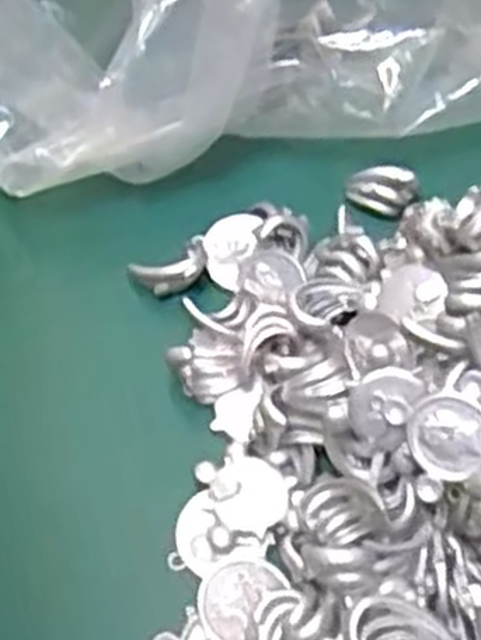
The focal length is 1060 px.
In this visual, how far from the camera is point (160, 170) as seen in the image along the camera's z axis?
16.29 inches

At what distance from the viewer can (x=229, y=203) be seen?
0.410 meters

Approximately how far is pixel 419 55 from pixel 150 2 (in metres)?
0.109

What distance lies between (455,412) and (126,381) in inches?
5.18

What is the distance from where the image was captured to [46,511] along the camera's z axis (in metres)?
0.378

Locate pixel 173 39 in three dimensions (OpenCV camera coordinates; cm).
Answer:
(-2.5, -10.3, 37.9)

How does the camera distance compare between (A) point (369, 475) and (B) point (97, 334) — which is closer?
(A) point (369, 475)

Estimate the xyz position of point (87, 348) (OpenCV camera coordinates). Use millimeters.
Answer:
(-59, 10, 403)

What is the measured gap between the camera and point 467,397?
0.315 meters

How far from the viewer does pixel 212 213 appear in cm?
40.9

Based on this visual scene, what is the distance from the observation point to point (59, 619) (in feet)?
1.160

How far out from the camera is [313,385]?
34.9cm

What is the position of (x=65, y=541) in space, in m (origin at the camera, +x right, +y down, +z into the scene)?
(-0.061, 0.076, 0.370)

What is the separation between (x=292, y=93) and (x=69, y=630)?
0.704 feet

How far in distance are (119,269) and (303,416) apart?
4.11 inches

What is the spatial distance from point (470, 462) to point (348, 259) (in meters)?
0.094

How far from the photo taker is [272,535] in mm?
344

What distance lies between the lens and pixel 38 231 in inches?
16.50

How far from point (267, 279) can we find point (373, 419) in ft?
0.275
